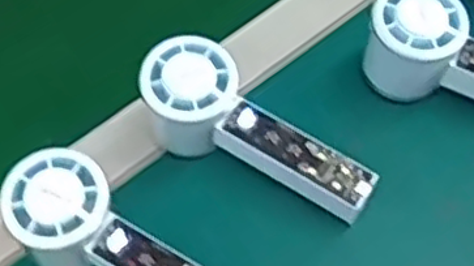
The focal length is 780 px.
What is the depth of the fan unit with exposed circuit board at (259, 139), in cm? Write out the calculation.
Edge pixels: (147, 53), (352, 224)
Real span ≈ 16.1 cm
Span in pixels = sqrt((352 - 147)^2 + (224 - 53)^2) = 267 px
Distance = focal length * real span / span in pixels = 780 * 16.1 / 267 = 47.0 cm
